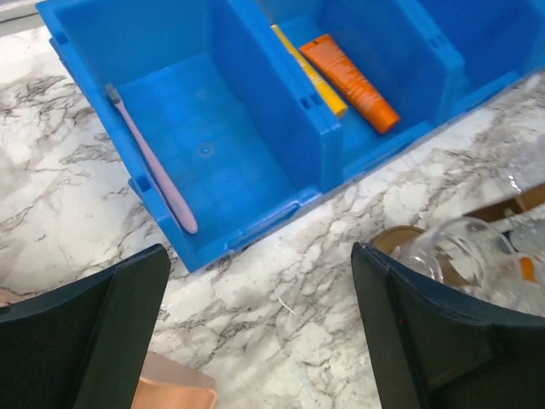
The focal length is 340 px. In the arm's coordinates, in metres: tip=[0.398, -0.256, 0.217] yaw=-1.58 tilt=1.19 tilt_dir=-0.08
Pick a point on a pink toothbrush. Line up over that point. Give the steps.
Pink toothbrush: at (153, 162)
Going straight down, the gripper lands at: (234, 288)
Offset right in the picture: about -0.087 m
Offset up in the picture: about 0.124 m
Picture right, in the arm's axes = (cos(yaw), sin(yaw)) = (cos(-1.58), sin(-1.58)) = (-0.009, -1.000)
Picture up, in the arm's axes = (-sin(yaw), cos(yaw)) = (1.000, -0.009)
Move = offset right * picture right + offset up * picture up = -0.087 * (-0.009, -1.000) + 0.124 * (1.000, -0.009) = (0.125, 0.086) m
New position = tip + move = (0.398, -0.256) + (0.125, 0.086) = (0.523, -0.170) m
Length of the move = sqrt(0.125^2 + 0.086^2) = 0.152 m
Already lined up (within 0.02 m)? 0.152 >= 0.02, so no
